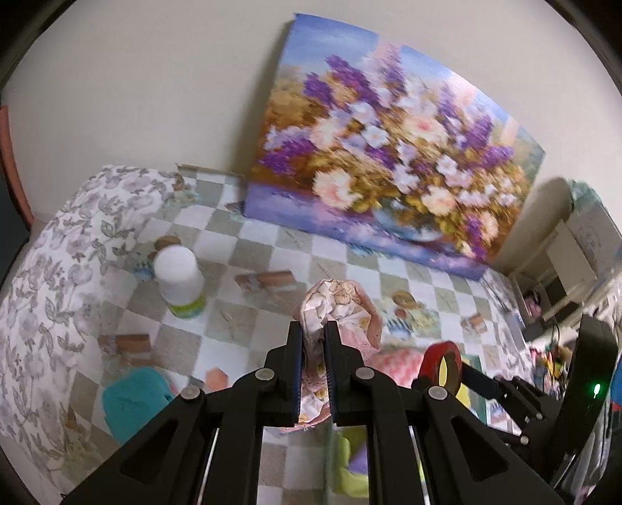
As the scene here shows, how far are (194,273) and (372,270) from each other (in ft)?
1.043

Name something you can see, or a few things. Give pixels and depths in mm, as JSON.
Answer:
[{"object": "pink floral cloth", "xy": [342, 307], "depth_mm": 138}, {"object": "checkered table", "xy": [233, 280], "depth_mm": 360}]

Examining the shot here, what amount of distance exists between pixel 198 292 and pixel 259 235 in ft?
0.616

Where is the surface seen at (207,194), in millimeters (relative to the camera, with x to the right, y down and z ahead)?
(-215, -152, 451)

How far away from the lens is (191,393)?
65 millimetres

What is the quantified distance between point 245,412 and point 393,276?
43.1 centimetres

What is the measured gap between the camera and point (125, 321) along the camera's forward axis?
0.873 ft

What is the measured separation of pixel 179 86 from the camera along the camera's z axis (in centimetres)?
33.5

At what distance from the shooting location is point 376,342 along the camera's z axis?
0.140 meters

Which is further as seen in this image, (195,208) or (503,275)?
(503,275)

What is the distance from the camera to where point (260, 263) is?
39.1 cm

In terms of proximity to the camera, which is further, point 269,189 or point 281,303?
point 269,189

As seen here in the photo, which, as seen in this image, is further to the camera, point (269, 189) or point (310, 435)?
point (269, 189)

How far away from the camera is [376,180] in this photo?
394 mm

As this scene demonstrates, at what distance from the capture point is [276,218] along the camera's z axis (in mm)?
443

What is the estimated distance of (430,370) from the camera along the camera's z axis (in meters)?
0.161

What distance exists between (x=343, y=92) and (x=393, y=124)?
0.100 meters

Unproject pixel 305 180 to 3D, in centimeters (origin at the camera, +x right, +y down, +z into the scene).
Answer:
(-0.8, -15.1, 39.9)
